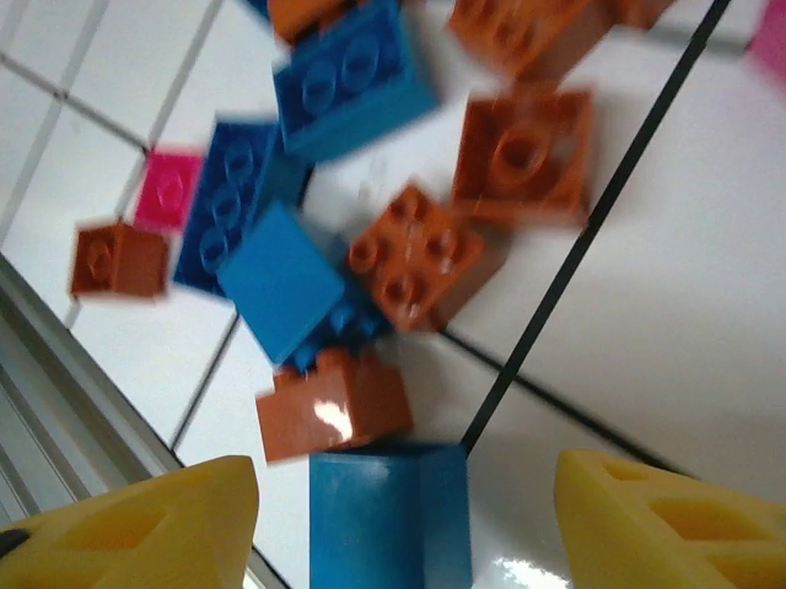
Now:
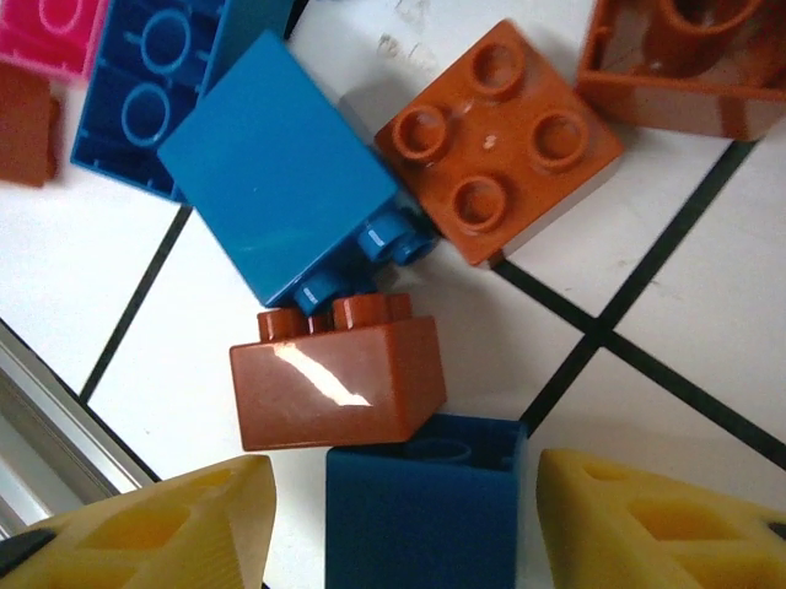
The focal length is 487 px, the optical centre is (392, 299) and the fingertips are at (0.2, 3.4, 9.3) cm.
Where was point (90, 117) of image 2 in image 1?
[183, 255]
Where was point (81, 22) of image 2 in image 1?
[181, 201]
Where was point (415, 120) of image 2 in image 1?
[364, 246]
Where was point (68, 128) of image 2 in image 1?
[171, 262]
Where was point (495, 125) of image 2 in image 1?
[409, 244]
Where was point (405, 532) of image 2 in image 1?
[358, 505]
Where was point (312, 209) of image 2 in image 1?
[300, 305]
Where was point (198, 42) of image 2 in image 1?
[245, 204]
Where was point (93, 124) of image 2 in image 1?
[185, 259]
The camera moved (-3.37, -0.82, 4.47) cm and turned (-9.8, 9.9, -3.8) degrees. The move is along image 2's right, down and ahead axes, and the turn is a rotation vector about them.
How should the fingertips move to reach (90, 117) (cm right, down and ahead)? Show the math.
Match in image 1: (183, 255)
Lens distortion: small, but the point shifts too little to triangulate reliably
Estimated depth ~ 10.9 cm
Right of the camera = (x - centre x) * depth / focal length = (90 - 392) * 10.9 / 487 = -6.8 cm
Down from the camera = (y - centre y) * depth / focal length = (117 - 299) * 10.9 / 487 = -4.1 cm
From the fingertips = (right, down, depth) - fingertips = (-6.8, -4.1, 10.9) - (0.2, 3.4, 9.3) = (-7.0, -7.5, 1.6) cm
If I closed now, would that point be between the fingertips? no
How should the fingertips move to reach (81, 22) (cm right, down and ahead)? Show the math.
Match in image 1: (181, 201)
Lens distortion: small
Without the rotation = (181, 201) rotated by (9.8, -9.9, 3.8) degrees = (67, 76)
Shift in y = 76 - 22 = 54 px
Pixels from centre = 76 - 299 = -223 px
Depth = (focal length * move down - pixels from centre * move ahead) / shift = (487 * (-0.82) - (-223) * 4.47) / 54 = (-399.34 - (-996.81)) / 54 = 597.47 / 54 = 11.1 cm
Right of the camera = (x - centre x) * depth / focal length = (81 - 392) * 11.1 / 487 = -7.1 cm
Down from the camera = (y - centre y) * depth / focal length = (22 - 299) * 11.1 / 487 = -6.3 cm
From the fingertips = (right, down, depth) - fingertips = (-7.1, -6.3, 11.1) - (0.2, 3.4, 9.3) = (-7.3, -9.7, 1.8) cm
If I closed now, would that point be between the fingertips? no
